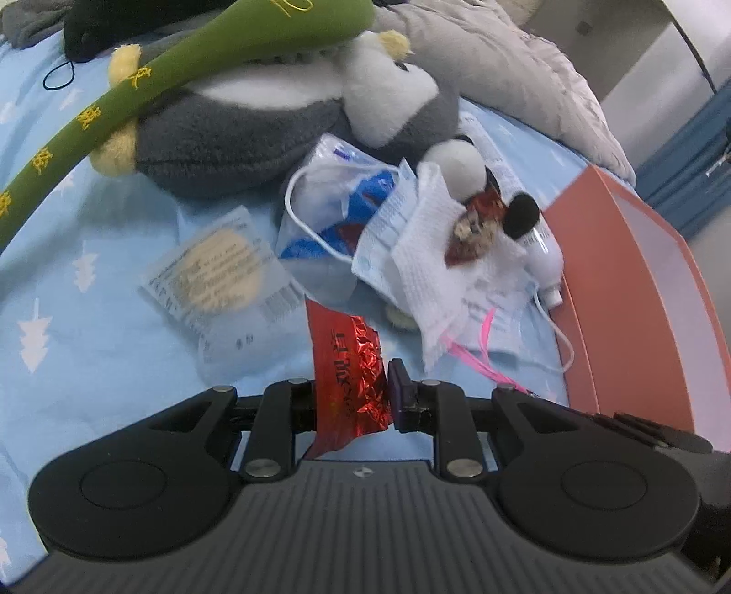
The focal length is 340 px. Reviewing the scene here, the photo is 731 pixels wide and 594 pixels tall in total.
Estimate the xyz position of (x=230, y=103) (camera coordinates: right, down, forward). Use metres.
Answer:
(-0.082, -0.112, 0.176)

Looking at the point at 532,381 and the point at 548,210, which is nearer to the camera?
the point at 532,381

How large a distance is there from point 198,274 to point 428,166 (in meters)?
0.17

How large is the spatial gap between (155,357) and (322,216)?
0.439 ft

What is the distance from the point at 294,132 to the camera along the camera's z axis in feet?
0.68

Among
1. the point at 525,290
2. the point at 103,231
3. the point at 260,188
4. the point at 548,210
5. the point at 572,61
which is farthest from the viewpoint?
the point at 572,61

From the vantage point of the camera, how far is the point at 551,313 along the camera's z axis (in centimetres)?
30.9

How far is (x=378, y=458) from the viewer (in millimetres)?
187

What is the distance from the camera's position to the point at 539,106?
47.6 centimetres

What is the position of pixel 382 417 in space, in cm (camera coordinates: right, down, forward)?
(0.7, 5.0, 12.4)

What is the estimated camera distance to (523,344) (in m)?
0.28

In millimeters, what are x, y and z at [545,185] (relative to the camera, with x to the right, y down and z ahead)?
(262, -147, 434)

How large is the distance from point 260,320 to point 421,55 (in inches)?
17.45

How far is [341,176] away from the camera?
0.21 meters

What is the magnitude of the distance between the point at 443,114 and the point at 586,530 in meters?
0.30

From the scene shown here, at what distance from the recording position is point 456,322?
0.773 feet

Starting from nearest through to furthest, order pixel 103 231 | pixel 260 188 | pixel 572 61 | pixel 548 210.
pixel 103 231
pixel 260 188
pixel 548 210
pixel 572 61

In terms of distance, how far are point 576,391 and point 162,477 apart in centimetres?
31.9

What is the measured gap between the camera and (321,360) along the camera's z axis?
0.368 feet

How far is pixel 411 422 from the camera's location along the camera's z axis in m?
0.10

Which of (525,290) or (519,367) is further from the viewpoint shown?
(525,290)

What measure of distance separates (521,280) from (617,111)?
1.90 m

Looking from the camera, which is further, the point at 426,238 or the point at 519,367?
the point at 519,367
